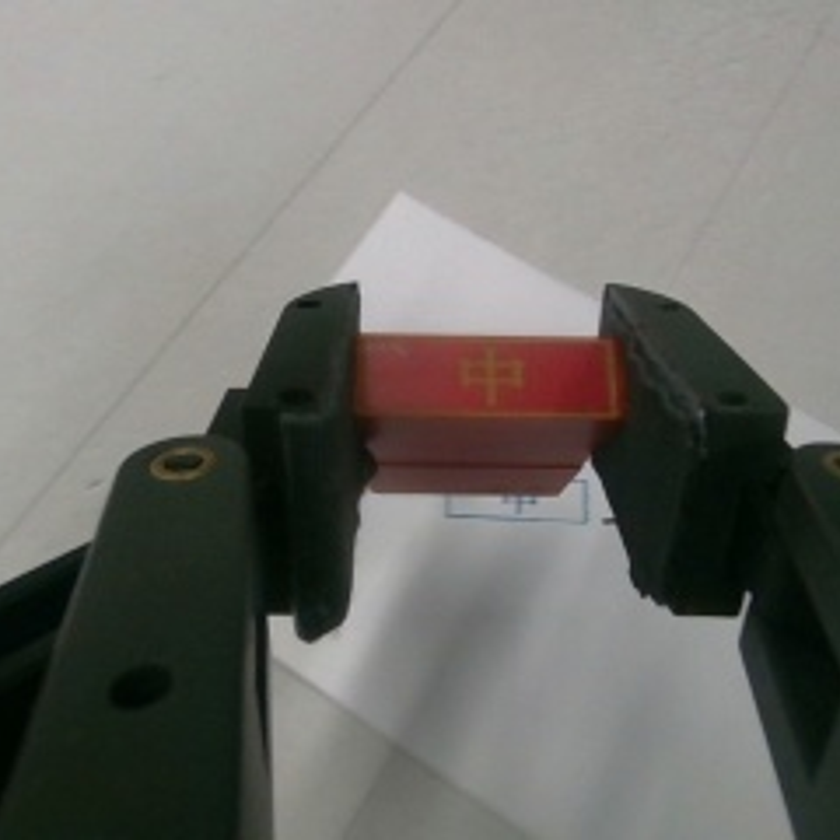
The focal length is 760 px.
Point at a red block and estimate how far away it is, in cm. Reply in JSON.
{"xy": [484, 411], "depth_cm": 8.4}
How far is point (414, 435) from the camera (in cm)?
9.1
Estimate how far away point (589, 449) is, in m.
0.10
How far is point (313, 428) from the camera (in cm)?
7.7
